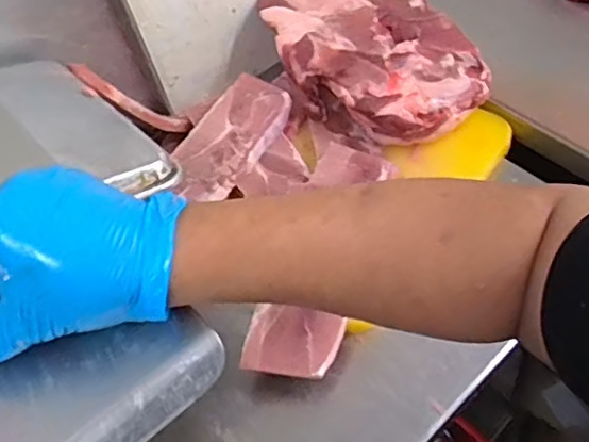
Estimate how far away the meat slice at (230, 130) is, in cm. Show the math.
Opposite edges: (274, 85), (181, 196)
Real span: about 19.3 cm
Span in pixels = sqrt((274 - 181)^2 + (196 - 85)^2) = 145 px
Focal length: about 650 px
Depth = focal length * real span / span in pixels = 650 * 19.3 / 145 = 86.5 cm
